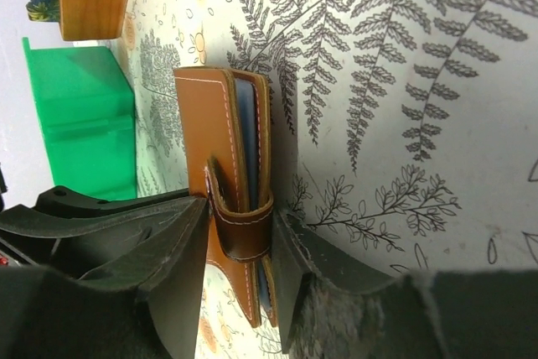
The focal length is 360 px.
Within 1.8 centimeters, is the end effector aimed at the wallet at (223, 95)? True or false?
false
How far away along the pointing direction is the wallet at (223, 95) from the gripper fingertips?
1.9 centimeters
